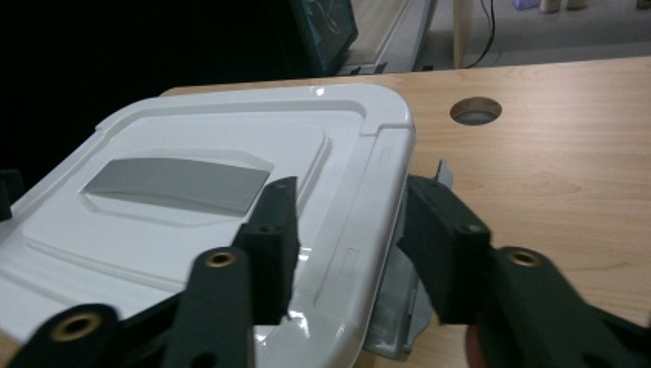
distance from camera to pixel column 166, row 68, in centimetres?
127.5 cm
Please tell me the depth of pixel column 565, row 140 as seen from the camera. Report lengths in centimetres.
28.8 cm
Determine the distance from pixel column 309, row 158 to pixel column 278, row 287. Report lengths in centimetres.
10.6 cm
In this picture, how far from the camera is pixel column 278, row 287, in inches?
2.9 in
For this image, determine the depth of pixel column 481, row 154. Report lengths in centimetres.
30.4 cm
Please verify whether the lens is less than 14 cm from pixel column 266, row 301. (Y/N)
Y
